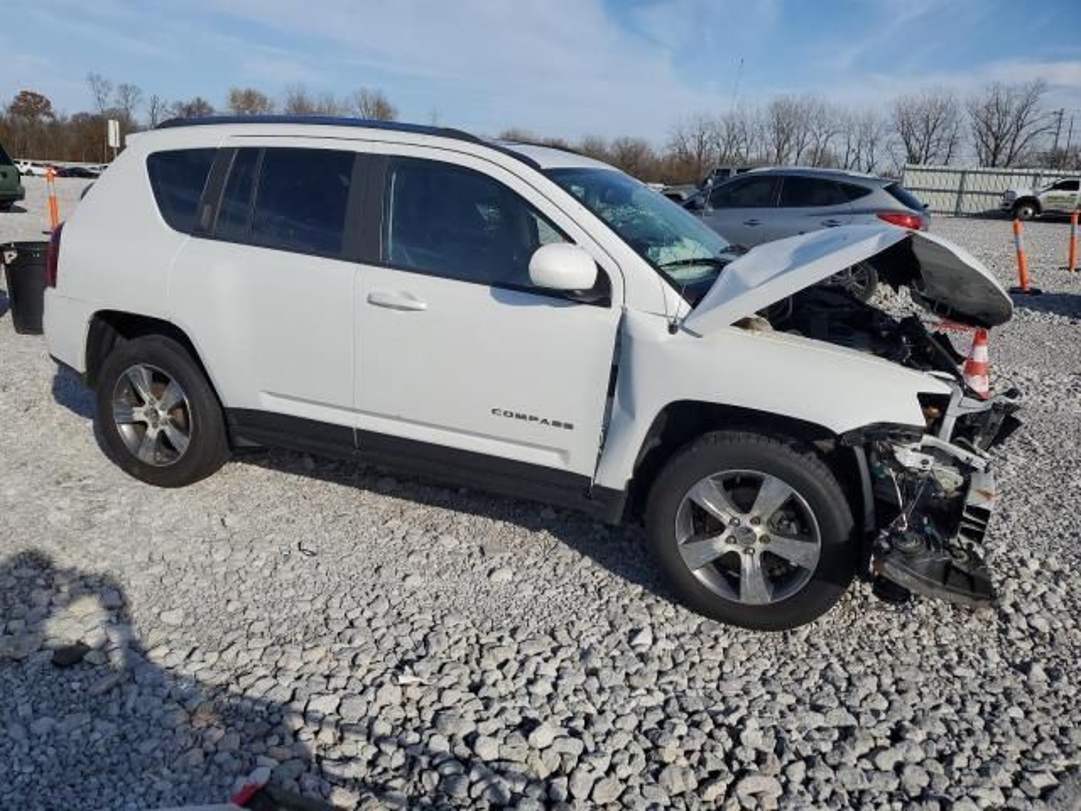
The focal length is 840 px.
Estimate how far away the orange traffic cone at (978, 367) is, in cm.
351.8
